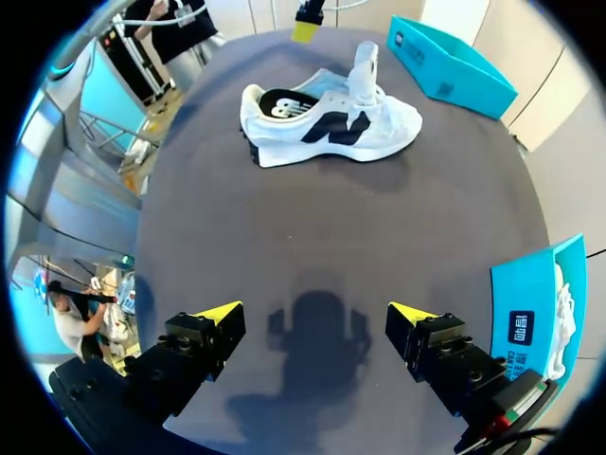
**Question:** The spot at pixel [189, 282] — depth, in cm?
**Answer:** About 25.2 cm

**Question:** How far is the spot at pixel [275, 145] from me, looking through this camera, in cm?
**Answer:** About 25.9 cm

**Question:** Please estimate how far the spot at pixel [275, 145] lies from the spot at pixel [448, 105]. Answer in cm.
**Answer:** About 45.0 cm

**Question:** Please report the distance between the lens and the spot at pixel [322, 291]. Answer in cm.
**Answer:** About 24.7 cm

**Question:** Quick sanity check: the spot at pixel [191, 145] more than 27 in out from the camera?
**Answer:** No

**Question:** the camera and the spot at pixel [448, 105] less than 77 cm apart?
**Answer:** Yes

